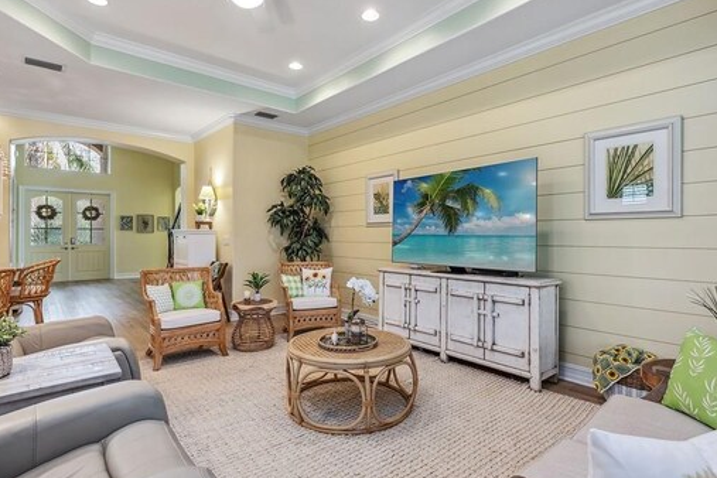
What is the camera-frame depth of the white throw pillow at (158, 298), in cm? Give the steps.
Edge pixels: (156, 284), (162, 313)
True span across the line of sight ≈ 29.1 cm
Apparent span = sqrt((162 - 156)^2 + (313 - 284)^2) = 30 px
Focal length ≈ 390 px
Depth = focal length * true span / apparent span = 390 * 29.1 / 30 = 378.3 cm
